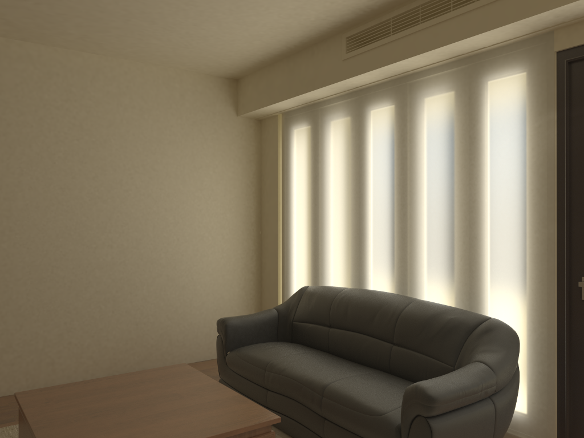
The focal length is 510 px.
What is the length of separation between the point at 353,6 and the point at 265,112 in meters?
1.86

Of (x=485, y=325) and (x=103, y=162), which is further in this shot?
(x=103, y=162)

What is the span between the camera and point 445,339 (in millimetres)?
3145

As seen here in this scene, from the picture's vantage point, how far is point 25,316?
170 inches

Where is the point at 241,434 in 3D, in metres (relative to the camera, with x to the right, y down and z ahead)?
(-0.24, 1.04, 2.45)

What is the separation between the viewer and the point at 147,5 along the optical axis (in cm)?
361

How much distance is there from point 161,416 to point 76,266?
2449 mm

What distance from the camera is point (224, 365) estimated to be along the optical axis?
13.7 ft

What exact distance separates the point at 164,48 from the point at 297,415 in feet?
10.7

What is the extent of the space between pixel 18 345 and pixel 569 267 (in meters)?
4.24

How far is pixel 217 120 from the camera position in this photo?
539 cm

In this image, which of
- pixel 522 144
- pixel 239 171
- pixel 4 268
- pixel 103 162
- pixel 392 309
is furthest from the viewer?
pixel 239 171

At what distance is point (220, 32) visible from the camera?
4128 mm

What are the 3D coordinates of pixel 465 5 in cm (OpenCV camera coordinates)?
(117, -144, 340)

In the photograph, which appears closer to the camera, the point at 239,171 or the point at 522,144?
the point at 522,144

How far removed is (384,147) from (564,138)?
1438 millimetres

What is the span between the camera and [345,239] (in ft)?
14.7

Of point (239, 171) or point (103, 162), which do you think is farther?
point (239, 171)

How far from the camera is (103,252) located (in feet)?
15.4

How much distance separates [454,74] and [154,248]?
10.4 ft

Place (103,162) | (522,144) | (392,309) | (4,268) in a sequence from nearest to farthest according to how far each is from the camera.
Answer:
(522,144)
(392,309)
(4,268)
(103,162)

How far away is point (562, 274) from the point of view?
117 inches

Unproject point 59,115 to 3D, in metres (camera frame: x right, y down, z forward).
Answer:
(-2.06, -0.92, 4.48)
